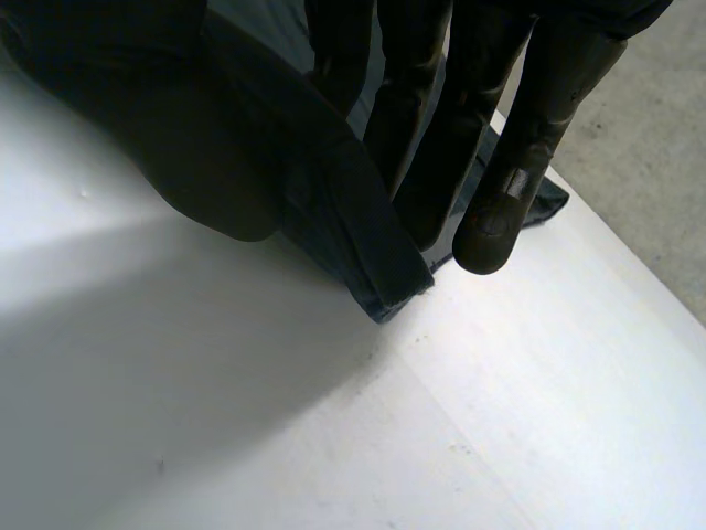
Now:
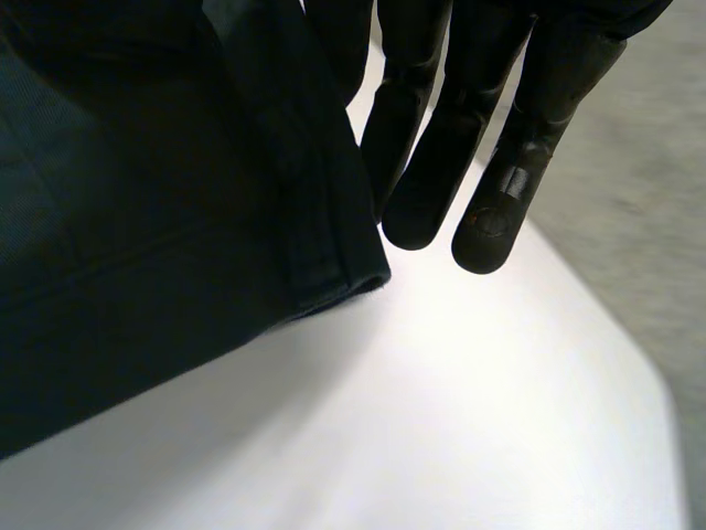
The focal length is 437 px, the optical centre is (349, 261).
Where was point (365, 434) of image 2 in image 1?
[565, 457]
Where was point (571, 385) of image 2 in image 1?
out of view
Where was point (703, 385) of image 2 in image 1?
out of view
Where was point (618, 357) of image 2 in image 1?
out of view
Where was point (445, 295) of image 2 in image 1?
[587, 311]
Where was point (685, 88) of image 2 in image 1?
out of view
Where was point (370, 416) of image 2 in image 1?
[563, 437]
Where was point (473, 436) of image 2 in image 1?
[656, 468]
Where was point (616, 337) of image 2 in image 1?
out of view
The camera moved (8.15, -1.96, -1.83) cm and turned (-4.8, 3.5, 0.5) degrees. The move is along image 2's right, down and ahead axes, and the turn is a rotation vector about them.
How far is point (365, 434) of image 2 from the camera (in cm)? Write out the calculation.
Same point in image 1: (565, 457)
Lens distortion: small
Corrected for the turn = (565, 457) rotated by (4.8, -3.5, -0.5) degrees = (528, 408)
Disparity in x = 528 − 365 = 163 px
Pixels from centre = 528 − 349 = 179 px
Depth = (focal length × move right − pixels from centre × move ahead) / disparity = (437 × 8.15 − 179 × (-1.83)) / 163 = (3561.55 − (-327.57)) / 163 = 3889.12 / 163 = 23.9 cm
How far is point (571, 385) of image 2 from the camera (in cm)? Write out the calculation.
Same point in image 1: out of view, so can't triangulate
Estimated depth ≈ 42.3 cm
